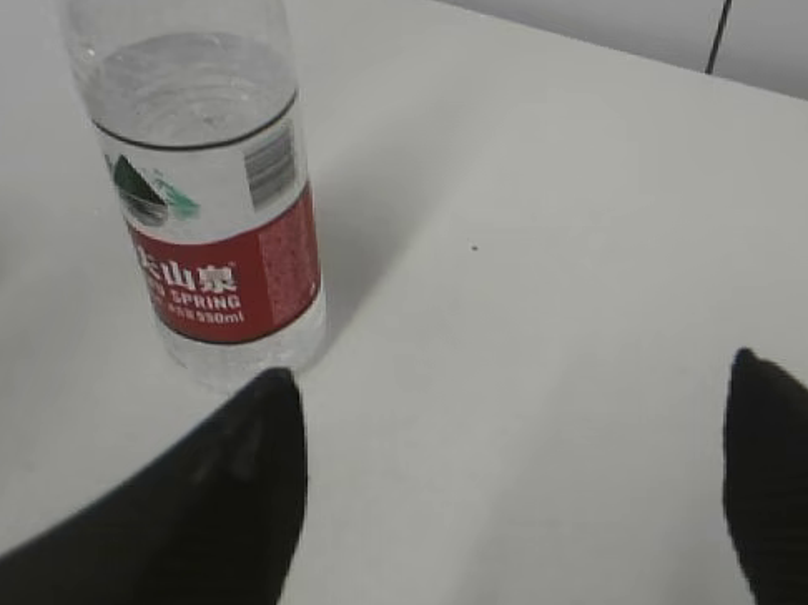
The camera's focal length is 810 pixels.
<question>Compute the depth of the bottle near 205,173 in camera coordinates. Measure in centimeters. Just the number.</question>
<answer>24.9</answer>
<question>Determine whether the gripper is lined up with the bottle near 205,173 to a tolerance of 4 cm. Answer yes or no.</question>
<answer>no</answer>
